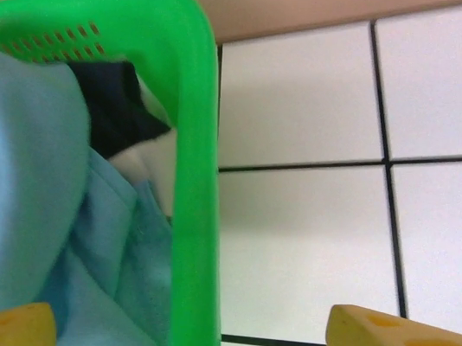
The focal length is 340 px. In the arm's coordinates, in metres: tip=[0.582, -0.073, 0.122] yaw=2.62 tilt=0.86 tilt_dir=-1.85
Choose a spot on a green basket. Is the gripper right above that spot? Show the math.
Green basket: at (153, 26)
Where the gripper would land: (197, 321)
Error right in the image ≈ -0.019 m
Error up in the image ≈ 0.126 m
Image right, in the arm's axes = (cos(yaw), sin(yaw)) = (cos(2.62), sin(2.62)) = (-0.867, 0.498)
Image up, in the arm's axes = (-sin(yaw), cos(yaw)) = (-0.498, -0.867)
Move = error right × image right + error up × image up = -0.019 × (-0.867, 0.498) + 0.126 × (-0.498, -0.867) = (-0.046, -0.119) m
Goal = tip + move = (0.582, -0.073) + (-0.046, -0.119) = (0.536, -0.192) m
Length of the move = √((-0.046)² + (-0.119)²) = 0.128 m
Lined up (within 0.02 m)? 0.128 ≥ 0.02, so no
